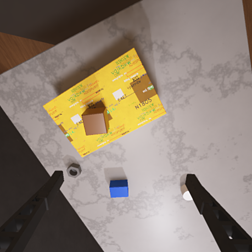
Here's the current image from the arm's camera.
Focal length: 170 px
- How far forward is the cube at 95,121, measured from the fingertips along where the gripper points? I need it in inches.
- 5.7 inches.
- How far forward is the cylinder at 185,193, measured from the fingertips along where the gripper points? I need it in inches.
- 9.5 inches.
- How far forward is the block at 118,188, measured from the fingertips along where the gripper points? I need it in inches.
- 9.4 inches.
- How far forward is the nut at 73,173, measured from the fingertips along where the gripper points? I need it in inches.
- 10.2 inches.
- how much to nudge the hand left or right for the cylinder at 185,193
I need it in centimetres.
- 15.9 centimetres to the right.
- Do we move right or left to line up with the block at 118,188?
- Left.
